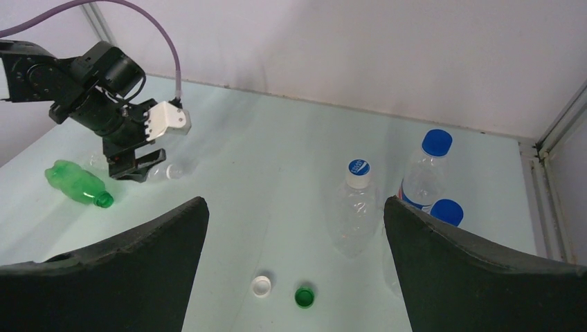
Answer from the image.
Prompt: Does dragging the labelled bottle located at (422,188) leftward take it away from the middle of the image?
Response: no

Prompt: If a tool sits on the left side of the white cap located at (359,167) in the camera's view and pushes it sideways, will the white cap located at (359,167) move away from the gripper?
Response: yes

